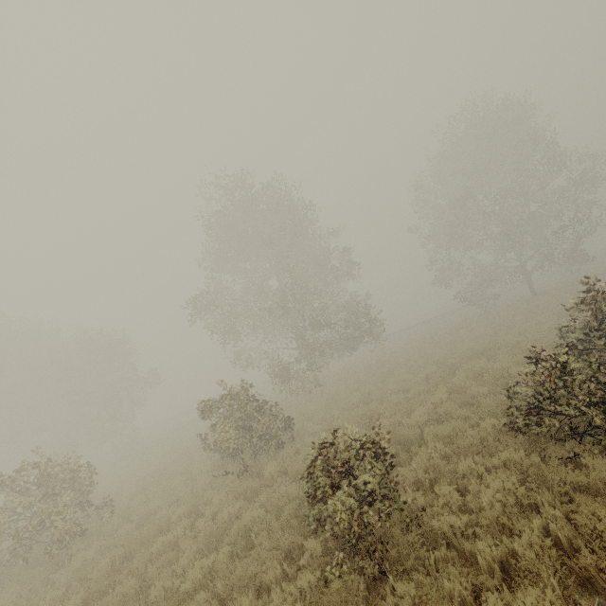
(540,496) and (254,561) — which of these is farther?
(254,561)

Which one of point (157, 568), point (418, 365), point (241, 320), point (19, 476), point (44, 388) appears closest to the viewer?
point (157, 568)

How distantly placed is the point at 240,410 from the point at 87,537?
6.72m

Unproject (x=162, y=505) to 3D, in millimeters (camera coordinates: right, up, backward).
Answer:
(-5232, -7521, -11273)

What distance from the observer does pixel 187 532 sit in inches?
330

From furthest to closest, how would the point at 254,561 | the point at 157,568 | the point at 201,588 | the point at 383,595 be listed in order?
the point at 157,568 → the point at 201,588 → the point at 254,561 → the point at 383,595

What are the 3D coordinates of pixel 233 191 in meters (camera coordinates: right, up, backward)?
(-5.11, 8.16, -22.23)

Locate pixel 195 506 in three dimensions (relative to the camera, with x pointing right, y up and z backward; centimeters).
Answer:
(-347, -657, -980)

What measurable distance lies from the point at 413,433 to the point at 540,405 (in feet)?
12.0

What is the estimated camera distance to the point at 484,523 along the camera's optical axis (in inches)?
183

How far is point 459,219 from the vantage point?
25609 mm

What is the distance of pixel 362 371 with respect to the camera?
23.5 m

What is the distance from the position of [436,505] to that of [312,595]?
2.62 m

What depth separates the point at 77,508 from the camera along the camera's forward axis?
1076 centimetres

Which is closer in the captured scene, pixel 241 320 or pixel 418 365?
pixel 418 365

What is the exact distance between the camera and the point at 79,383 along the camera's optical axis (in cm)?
2709

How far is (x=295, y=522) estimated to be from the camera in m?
6.32

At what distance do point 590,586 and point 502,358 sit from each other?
35.6ft

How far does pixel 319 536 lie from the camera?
20.2 feet

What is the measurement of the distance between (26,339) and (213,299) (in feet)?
71.3

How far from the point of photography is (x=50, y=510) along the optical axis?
32.7 ft

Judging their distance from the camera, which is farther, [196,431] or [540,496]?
[196,431]

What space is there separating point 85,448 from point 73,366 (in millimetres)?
7623
